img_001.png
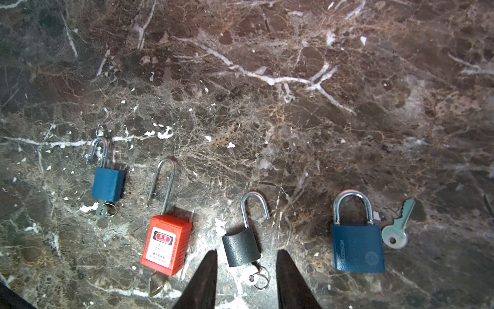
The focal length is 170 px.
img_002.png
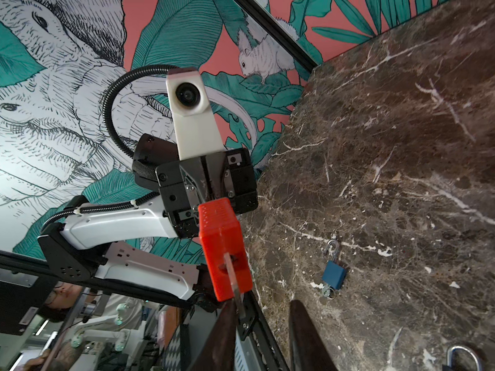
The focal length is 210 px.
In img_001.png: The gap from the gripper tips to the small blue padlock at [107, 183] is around 7.7 inches.
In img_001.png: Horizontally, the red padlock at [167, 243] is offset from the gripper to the left.
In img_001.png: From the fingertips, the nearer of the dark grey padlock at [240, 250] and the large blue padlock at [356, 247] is the dark grey padlock.
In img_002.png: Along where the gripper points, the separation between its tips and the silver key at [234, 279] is 0.4 inches.
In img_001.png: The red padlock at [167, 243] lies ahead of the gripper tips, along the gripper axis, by 2.3 inches.
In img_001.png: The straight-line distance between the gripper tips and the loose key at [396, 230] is 5.5 inches.
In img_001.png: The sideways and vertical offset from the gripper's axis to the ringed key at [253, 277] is 0.4 inches right and 3.3 inches down.
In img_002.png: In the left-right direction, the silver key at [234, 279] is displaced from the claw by 0.4 inches left.
